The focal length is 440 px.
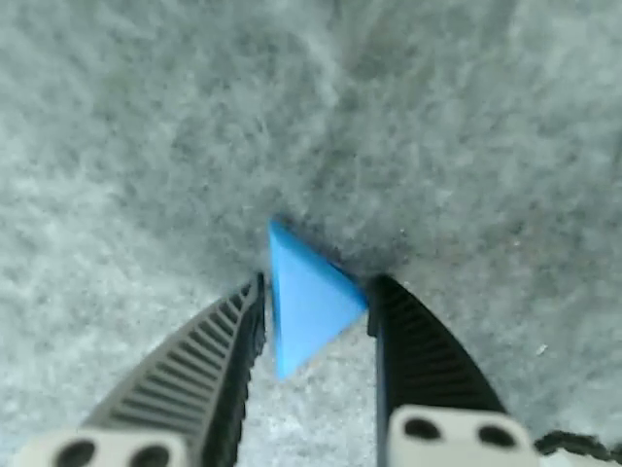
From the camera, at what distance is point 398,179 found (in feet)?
0.335

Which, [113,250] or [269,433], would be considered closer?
[113,250]

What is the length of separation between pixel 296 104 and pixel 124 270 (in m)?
0.056

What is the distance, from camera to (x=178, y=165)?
94mm

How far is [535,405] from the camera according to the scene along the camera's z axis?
160mm

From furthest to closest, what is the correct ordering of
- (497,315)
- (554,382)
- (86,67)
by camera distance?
1. (554,382)
2. (497,315)
3. (86,67)

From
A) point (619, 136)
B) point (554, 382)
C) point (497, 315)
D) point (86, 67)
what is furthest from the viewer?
point (554, 382)

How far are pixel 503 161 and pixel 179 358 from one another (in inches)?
3.33

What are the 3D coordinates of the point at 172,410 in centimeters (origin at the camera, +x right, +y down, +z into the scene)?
(-2.3, 3.2, 7.9)

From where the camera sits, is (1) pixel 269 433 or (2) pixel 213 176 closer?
(2) pixel 213 176

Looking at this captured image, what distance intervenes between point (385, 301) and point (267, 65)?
61 mm

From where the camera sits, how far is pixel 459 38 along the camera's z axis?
88mm

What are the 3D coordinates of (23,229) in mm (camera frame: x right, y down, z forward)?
(-60, 0, 97)

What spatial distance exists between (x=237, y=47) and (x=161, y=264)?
2.07 inches

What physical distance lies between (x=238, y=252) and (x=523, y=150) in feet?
0.232

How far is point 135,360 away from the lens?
12.1 centimetres

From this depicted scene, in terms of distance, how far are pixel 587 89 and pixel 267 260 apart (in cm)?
8.2

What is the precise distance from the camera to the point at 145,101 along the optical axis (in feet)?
0.285

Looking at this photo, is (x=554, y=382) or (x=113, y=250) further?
(x=554, y=382)

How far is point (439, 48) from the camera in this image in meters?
0.088

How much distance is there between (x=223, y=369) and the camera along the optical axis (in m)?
0.088

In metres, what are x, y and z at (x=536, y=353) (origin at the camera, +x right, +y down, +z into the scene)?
(0.077, 0.041, 0.144)

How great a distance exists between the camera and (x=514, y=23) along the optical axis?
3.44 inches
